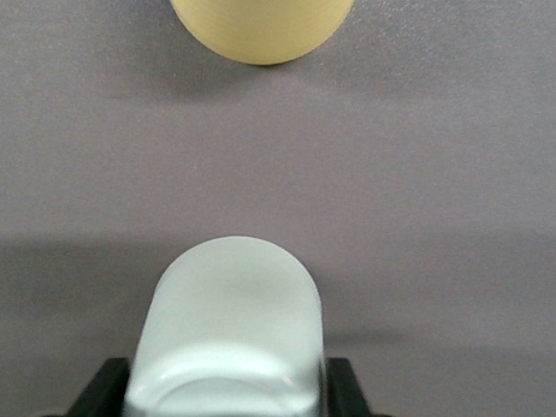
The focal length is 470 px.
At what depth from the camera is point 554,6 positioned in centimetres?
19.0

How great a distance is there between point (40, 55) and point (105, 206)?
0.065 metres

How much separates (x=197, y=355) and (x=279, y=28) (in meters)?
0.097

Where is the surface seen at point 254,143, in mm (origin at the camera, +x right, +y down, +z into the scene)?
(-10, -27, 192)

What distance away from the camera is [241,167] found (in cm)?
19.3

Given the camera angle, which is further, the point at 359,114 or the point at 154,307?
the point at 359,114

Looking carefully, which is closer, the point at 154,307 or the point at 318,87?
the point at 154,307

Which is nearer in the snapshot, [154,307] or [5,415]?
[154,307]

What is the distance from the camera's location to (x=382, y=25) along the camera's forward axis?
18.7 centimetres

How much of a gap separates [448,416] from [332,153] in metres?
0.135

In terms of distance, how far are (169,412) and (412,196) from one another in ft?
0.426

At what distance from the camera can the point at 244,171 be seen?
0.193 meters

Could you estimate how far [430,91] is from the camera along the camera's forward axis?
0.193 meters

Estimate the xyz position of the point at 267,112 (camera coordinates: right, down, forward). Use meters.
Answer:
(-0.004, -0.039, 0.190)

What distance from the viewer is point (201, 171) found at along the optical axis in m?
0.192

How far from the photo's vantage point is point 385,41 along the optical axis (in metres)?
0.188

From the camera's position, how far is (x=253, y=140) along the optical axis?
0.628 ft

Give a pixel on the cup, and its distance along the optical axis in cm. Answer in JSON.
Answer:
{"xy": [228, 376], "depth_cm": 12.3}
